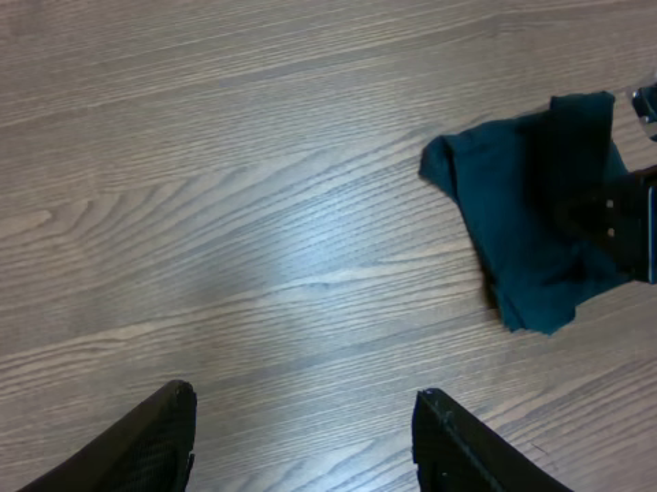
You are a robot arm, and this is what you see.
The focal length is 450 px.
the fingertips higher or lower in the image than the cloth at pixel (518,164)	Lower.
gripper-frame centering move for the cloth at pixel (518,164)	Right by 215mm, down by 52mm.
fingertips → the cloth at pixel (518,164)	436mm.
